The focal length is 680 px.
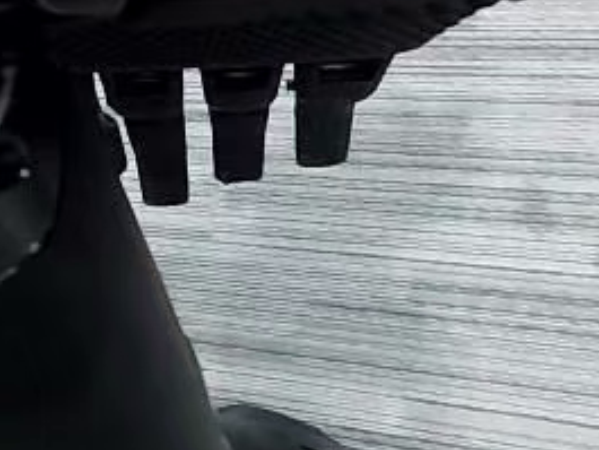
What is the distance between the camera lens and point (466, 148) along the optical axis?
59.5 cm

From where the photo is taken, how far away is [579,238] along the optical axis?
0.576m

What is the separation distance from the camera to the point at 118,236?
0.215 feet

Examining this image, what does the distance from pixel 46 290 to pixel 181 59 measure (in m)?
0.026

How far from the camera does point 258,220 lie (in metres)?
0.589

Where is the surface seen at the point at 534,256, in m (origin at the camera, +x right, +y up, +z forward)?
(0.175, -0.023, 0.574)

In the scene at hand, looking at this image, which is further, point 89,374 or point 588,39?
point 588,39

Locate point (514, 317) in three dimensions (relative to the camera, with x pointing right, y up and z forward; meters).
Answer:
(0.159, -0.070, 0.565)

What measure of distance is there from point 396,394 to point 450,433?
46 mm

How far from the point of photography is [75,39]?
0.189 ft

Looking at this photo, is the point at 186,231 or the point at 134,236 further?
the point at 186,231

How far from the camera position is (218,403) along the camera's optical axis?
1.833 feet

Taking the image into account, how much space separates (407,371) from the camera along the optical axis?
559mm

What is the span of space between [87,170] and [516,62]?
0.594 m

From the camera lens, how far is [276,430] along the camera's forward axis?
20.48 inches

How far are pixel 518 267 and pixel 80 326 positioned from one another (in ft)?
1.788

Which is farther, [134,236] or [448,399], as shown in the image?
[448,399]

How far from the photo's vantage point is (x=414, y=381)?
1.829 feet

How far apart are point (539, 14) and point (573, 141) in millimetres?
112

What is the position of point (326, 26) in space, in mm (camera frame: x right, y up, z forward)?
(2, 18, 63)
